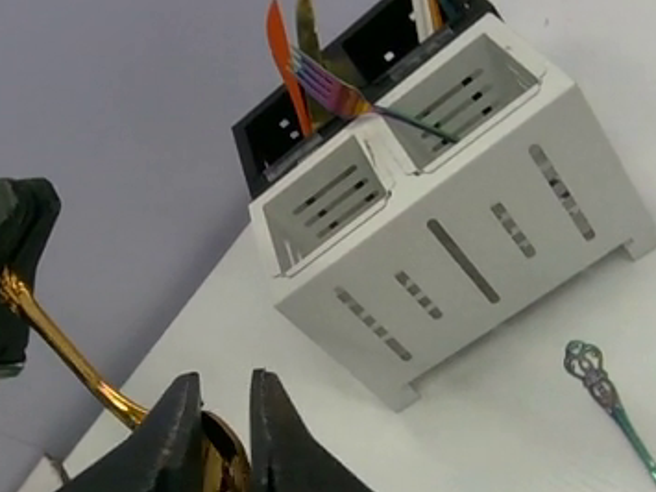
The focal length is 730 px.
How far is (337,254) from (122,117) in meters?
0.347

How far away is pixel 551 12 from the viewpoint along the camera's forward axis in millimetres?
633

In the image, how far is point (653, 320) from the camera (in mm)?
408

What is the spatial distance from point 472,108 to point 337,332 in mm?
160

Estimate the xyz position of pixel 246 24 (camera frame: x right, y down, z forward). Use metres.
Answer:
(-0.078, -0.208, 0.701)

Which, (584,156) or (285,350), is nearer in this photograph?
(584,156)

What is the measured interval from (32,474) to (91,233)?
24.6cm

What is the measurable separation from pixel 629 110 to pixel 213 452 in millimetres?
457

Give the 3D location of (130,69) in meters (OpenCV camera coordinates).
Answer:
(-0.177, -0.157, 0.649)

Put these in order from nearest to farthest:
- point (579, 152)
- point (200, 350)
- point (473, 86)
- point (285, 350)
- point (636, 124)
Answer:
1. point (579, 152)
2. point (473, 86)
3. point (636, 124)
4. point (285, 350)
5. point (200, 350)

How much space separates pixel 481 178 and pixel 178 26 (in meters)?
0.391

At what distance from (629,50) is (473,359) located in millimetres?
257

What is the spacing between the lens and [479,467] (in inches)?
16.28

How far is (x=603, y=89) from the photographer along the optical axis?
54.1 cm

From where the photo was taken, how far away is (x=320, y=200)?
474 millimetres

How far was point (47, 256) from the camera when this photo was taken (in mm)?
645

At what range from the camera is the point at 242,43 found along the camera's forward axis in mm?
704

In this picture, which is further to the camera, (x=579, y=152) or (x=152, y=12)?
(x=152, y=12)

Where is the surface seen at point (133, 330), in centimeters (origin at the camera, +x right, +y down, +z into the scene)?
(-19.4, 8.4, 71.0)

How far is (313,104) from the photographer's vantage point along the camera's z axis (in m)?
0.538

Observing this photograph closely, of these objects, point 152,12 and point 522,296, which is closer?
point 522,296

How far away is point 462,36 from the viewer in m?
0.445

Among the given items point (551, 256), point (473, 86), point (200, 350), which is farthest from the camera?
point (200, 350)
